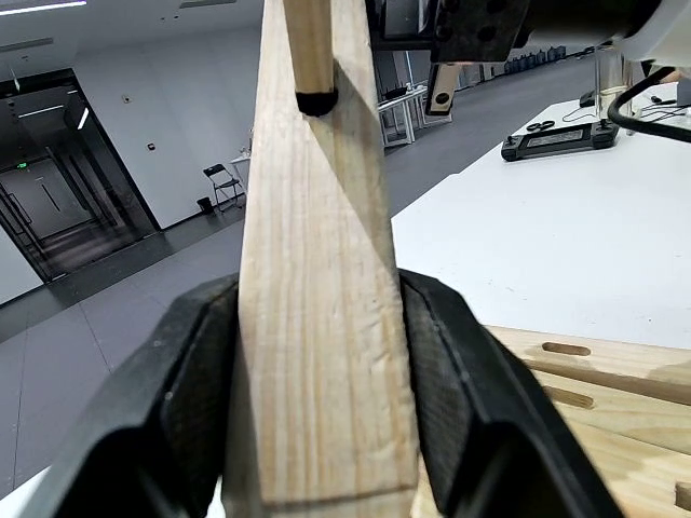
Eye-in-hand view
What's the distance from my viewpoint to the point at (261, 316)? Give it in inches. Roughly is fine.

3 in

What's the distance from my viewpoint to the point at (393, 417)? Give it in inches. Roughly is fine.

3 in

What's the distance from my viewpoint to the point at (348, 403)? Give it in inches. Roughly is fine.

3 in

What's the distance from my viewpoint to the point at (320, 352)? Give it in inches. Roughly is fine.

3 in

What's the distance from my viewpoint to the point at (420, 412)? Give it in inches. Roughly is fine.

3 in

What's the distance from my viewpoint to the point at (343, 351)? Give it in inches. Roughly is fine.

3 in

